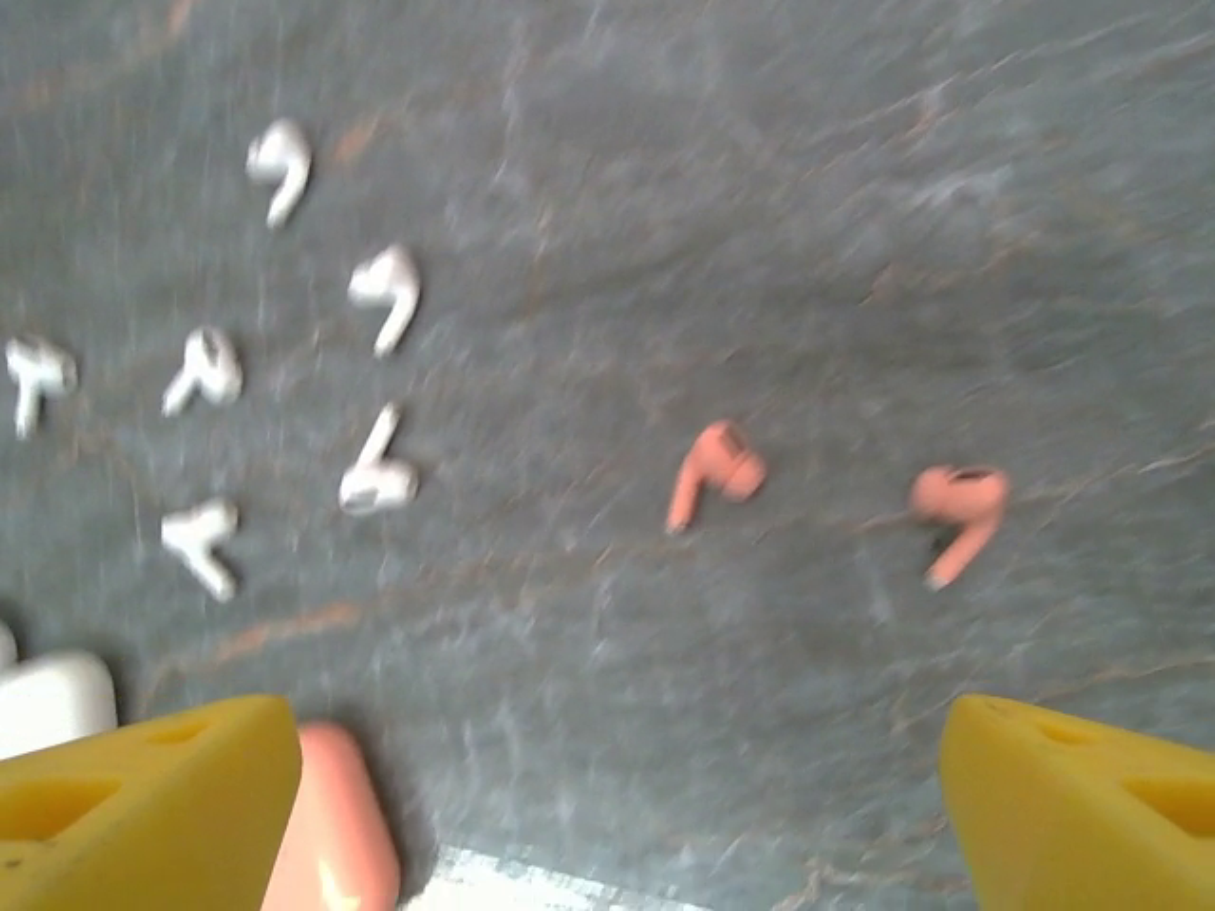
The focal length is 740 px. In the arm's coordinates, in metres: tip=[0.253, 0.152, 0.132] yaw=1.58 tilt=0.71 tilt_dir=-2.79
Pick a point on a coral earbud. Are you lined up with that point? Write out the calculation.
Coral earbud: pixel (969, 498)
Where the gripper would land if lowered vertically: (735, 659)
Error right in the image ≈ 0.061 m
Error up in the image ≈ 0.041 m
Image right, in the arm's axes = (cos(yaw), sin(yaw)) = (cos(1.58), sin(1.58)) = (-0.009, 1.000)
Image up, in the arm's axes = (-sin(yaw), cos(yaw)) = (-1.000, -0.009)
Move = error right × image right + error up × image up = 0.061 × (-0.009, 1.000) + 0.041 × (-1.000, -0.009) = (-0.042, 0.061) m
Target = tip + move = (0.253, 0.152) + (-0.042, 0.061) = (0.211, 0.213) m
Length of the move = √((-0.042)² + 0.061²) = 0.074 m
Lined up (within 0.02 m)? 0.074 ≥ 0.02, so no
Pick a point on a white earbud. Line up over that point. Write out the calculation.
White earbud: pixel (280, 156)
Where the gripper would land if lowered vertically: (735, 659)
Error right in the image ≈ -0.153 m
Error up in the image ≈ 0.172 m
Image right, in the arm's axes = (cos(yaw), sin(yaw)) = (cos(1.58), sin(1.58)) = (-0.009, 1.000)
Image up, in the arm's axes = (-sin(yaw), cos(yaw)) = (-1.000, -0.009)
Move = error right × image right + error up × image up = -0.153 × (-0.009, 1.000) + 0.172 × (-1.000, -0.009) = (-0.171, -0.155) m
Target = tip + move = (0.253, 0.152) + (-0.171, -0.155) = (0.082, -0.003) m
Length of the move = √((-0.171)² + (-0.155)²) = 0.231 m
Lined up before moving (within 0.02 m)? 0.231 ≥ 0.02, so no
